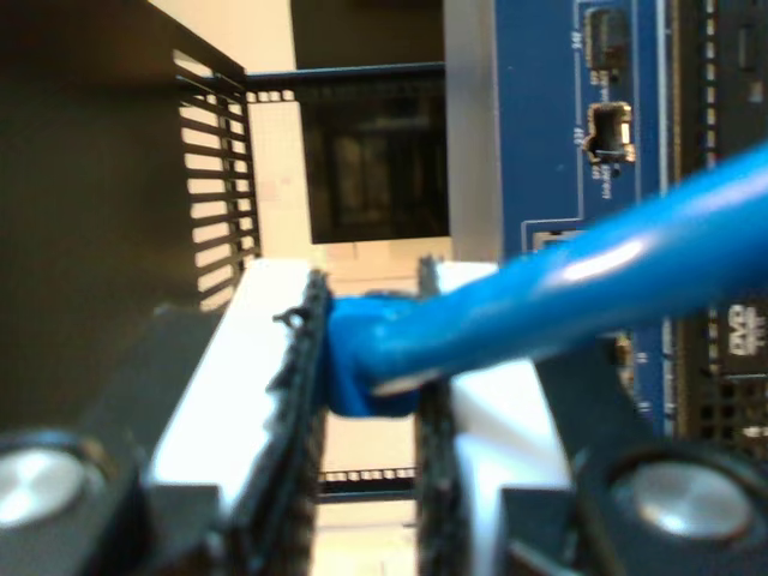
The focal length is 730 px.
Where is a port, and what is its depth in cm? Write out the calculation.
Position in the image: (609, 144)
Edges: (606, 103), (610, 162)
Apparent size = sqrt((610 - 606)^2 + (162 - 103)^2) = 59 px
Real size: about 1.5 cm
Distance from the camera = focal length * real size / apparent size = 730 * 1.5 / 59 = 18.6 cm
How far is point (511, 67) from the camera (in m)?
0.196
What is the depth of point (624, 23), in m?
0.192
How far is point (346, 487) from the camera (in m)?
0.896
